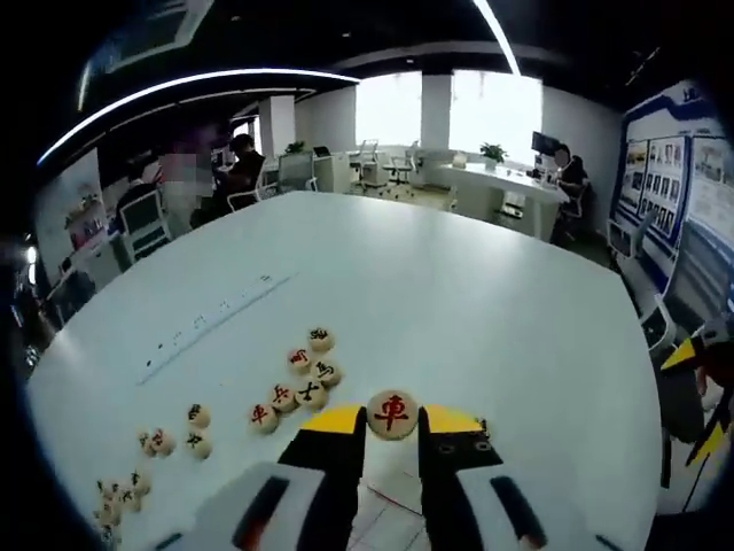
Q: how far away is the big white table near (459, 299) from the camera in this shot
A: About 30.8cm.
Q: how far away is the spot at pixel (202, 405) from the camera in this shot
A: About 16.9cm.
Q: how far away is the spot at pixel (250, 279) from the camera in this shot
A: About 35.0cm.
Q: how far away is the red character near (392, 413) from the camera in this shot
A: About 10.5cm.
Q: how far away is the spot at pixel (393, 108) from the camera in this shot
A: About 367.2cm.
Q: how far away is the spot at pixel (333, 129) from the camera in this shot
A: About 447.3cm.
